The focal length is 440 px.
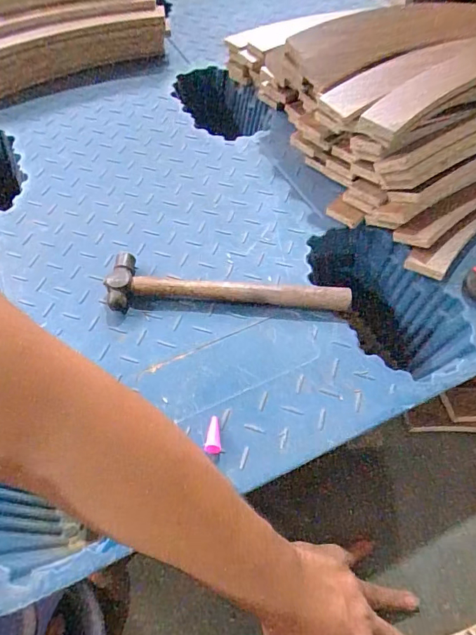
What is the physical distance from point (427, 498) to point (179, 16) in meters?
1.03

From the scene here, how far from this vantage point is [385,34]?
614 millimetres

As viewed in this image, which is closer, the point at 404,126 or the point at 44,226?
the point at 404,126

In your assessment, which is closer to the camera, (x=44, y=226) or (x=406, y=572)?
(x=406, y=572)

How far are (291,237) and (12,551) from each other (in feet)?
1.50

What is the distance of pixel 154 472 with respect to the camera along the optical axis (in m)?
0.25

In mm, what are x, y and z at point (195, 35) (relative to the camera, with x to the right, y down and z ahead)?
(-90, -597, 927)

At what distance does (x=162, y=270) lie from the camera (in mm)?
554

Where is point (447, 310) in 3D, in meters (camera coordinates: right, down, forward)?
(0.252, -0.008, 0.527)

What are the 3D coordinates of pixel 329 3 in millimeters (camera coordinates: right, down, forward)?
(231, -790, 1103)

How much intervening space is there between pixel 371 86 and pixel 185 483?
22.10 inches

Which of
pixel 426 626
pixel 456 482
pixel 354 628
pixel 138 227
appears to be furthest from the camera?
pixel 138 227

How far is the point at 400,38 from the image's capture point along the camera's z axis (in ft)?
2.04

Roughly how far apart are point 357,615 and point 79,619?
0.891 feet

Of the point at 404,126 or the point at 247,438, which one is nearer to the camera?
the point at 247,438

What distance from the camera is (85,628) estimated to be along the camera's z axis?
437 mm

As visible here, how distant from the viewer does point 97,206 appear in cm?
61.4

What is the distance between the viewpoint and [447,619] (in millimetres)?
446

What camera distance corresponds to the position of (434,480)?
1.737 ft

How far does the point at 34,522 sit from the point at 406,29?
0.79 meters

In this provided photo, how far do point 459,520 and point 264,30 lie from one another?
0.84 metres

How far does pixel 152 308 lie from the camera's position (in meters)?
0.51

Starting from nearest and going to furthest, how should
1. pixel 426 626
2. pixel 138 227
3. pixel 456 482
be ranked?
pixel 426 626 → pixel 456 482 → pixel 138 227
